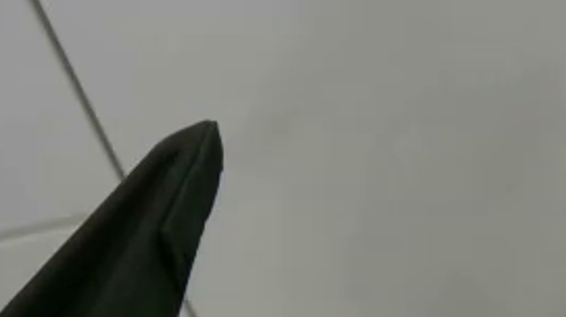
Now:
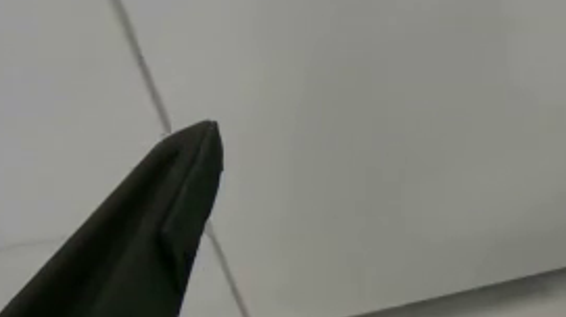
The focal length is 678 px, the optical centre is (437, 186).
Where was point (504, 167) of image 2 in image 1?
out of view
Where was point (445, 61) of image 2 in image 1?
[528, 289]
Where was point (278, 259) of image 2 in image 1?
out of view
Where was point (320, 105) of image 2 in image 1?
out of view
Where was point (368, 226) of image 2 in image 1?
out of view
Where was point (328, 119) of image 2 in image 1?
out of view
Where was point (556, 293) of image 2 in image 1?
out of view
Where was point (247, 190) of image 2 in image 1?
out of view
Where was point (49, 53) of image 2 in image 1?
out of view
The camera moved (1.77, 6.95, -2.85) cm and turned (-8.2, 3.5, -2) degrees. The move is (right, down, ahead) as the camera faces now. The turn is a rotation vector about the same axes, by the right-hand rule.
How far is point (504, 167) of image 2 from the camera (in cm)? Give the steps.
In image 1: out of view, so can't triangulate
Depth ≈ 45.8 cm
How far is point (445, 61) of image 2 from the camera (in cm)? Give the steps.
In image 1: (528, 289)
Lens distortion: small
With the camera's turn undone = (528, 289) rotated by (8.2, -3.5, 2) degrees = (483, 193)
Shift in y = 193 − 61 = 132 px
Pixels from centre = 193 − 186 = 7 px
Depth = (focal length × move down − pixels from centre × move ahead) / shift = (678 × 6.95 − 7 × (-2.85)) / 132 = (4712.1 − (-19.95)) / 132 = 4732.05 / 132 = 35.8 cm
